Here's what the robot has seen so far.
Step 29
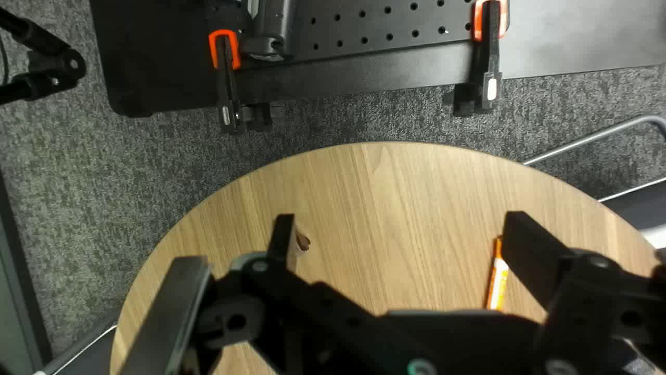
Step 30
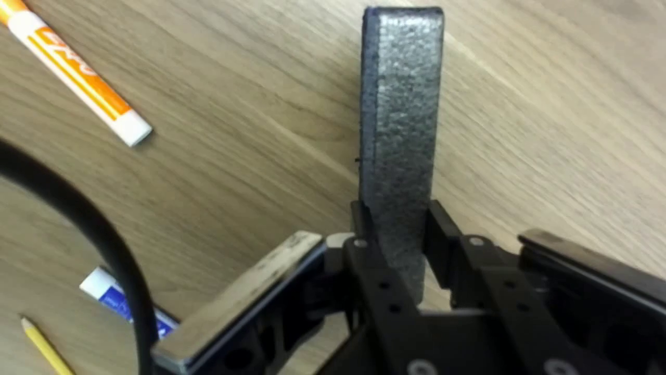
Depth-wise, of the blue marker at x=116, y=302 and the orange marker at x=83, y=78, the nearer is the orange marker.
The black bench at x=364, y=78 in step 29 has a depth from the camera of 16.4 inches.
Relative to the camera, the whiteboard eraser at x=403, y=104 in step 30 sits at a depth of 5.9 inches.
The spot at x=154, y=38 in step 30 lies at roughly 9.2 inches from the camera.
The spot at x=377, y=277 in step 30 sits 4.0 inches from the camera.
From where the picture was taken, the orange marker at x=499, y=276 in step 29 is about 19.6 inches away.
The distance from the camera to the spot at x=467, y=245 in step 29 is 20.0 inches.
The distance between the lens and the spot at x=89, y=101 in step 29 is 54.1 inches.
